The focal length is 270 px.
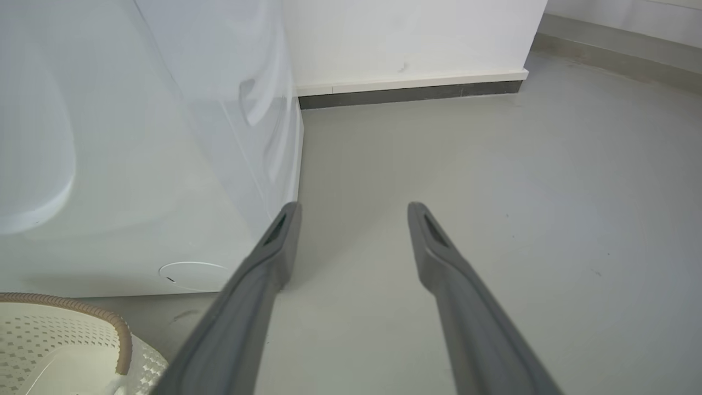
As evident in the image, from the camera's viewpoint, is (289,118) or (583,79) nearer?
(289,118)

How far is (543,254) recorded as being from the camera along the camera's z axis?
1.610 feet

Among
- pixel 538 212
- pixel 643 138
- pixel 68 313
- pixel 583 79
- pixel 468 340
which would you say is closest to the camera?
pixel 468 340

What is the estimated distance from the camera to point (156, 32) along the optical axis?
16.5 centimetres

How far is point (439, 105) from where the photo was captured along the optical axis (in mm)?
845

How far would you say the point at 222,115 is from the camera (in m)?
0.256

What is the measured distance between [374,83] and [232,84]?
59.5cm

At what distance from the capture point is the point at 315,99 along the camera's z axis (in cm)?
85.2

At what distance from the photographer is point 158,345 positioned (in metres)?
0.423

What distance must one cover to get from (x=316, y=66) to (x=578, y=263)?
2.527 ft

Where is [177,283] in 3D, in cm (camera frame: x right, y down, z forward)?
(-26.8, 13.9, 41.6)

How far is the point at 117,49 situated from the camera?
163 millimetres

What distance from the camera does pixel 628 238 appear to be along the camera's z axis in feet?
1.646

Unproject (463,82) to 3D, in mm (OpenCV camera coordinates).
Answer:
(340, -337, 812)

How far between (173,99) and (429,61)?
2.471ft

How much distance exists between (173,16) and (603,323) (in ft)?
2.143

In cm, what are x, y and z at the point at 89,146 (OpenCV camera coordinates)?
(-21.2, -3.9, 21.3)

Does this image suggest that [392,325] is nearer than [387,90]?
Yes

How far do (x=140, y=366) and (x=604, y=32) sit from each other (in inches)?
66.14

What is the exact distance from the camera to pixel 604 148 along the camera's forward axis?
2.202 ft

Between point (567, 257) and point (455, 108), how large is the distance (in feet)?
1.685

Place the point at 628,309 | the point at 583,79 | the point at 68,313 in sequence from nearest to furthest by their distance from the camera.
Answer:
the point at 68,313 → the point at 628,309 → the point at 583,79
